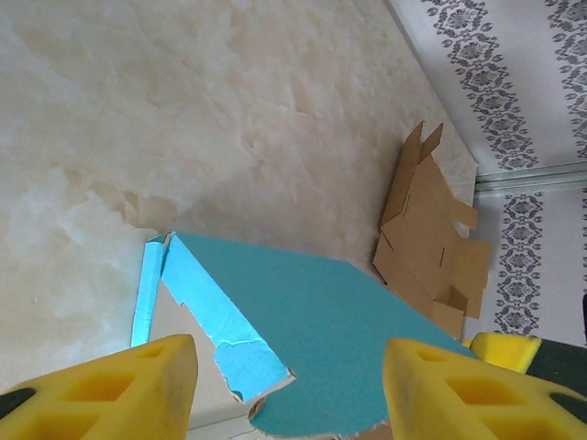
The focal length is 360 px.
how much left or right till im lined up with the paper box @ (300, 320)
Use centimeters.
Answer: Close to 0.5 cm right.
By how much should the gripper move forward to bring its tips level with the paper box @ (300, 320)? Use centimeters.
Answer: About 7.7 cm.
